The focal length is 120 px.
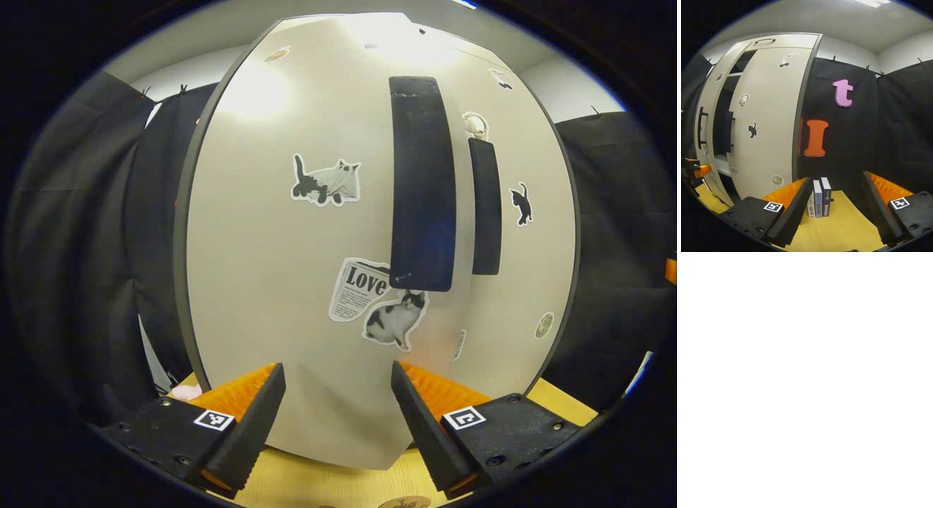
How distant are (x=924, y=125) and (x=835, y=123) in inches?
31.04

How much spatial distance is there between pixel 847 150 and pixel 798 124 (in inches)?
30.93

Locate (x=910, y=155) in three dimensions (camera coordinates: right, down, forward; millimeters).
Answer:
(795, 266, 562)

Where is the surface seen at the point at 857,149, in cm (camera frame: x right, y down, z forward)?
(48.8, 26.8, 98.1)

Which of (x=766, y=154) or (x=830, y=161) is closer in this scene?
(x=766, y=154)

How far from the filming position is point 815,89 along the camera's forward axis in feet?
3.229

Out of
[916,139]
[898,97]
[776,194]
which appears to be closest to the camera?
[776,194]

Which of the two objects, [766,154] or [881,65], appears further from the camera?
[881,65]

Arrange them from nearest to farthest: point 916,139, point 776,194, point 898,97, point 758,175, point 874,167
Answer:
1. point 776,194
2. point 758,175
3. point 916,139
4. point 898,97
5. point 874,167

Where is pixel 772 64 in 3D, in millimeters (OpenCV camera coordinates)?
(-159, -282, 379)

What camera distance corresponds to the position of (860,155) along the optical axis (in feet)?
3.205

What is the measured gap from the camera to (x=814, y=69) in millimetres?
997

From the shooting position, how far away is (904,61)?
0.854 metres

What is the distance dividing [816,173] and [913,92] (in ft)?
4.039

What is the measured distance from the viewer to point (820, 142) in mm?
967

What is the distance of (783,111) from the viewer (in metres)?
0.369

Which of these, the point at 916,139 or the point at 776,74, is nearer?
the point at 776,74

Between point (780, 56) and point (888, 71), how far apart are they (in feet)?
5.627

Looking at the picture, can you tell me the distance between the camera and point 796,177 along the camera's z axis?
1.182ft

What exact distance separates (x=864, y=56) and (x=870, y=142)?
1.705 metres

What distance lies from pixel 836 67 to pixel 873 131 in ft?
2.876

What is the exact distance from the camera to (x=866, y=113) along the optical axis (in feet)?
3.267

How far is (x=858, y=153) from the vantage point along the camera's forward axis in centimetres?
97.8
